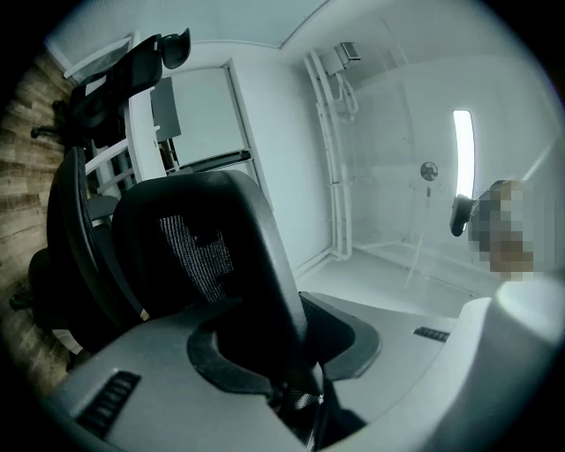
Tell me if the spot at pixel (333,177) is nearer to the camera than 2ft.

nope

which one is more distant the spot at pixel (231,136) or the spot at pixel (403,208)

the spot at pixel (403,208)

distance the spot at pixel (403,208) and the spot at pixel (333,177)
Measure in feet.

approx. 4.2ft

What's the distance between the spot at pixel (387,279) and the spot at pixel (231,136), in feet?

approx. 8.5ft

